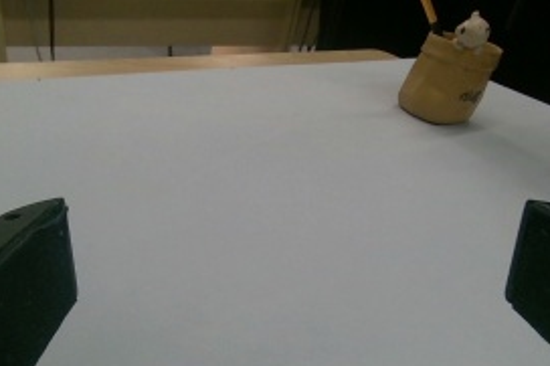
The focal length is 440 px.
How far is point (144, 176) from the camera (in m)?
0.272
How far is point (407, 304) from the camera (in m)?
0.220
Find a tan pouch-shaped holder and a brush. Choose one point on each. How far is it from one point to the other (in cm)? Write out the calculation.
Tan pouch-shaped holder: pixel (445, 81), depth ≈ 42.0 cm
Brush: pixel (427, 5), depth ≈ 41.3 cm
Offset across the image ≈ 7.4 cm
Depth offset = 42.0 - 41.3 = 0.7 cm
Total distance = √(offset across the image² + depth offset²) = √(7.4² + 0.7²) = 7.4 cm
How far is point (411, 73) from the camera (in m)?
0.446
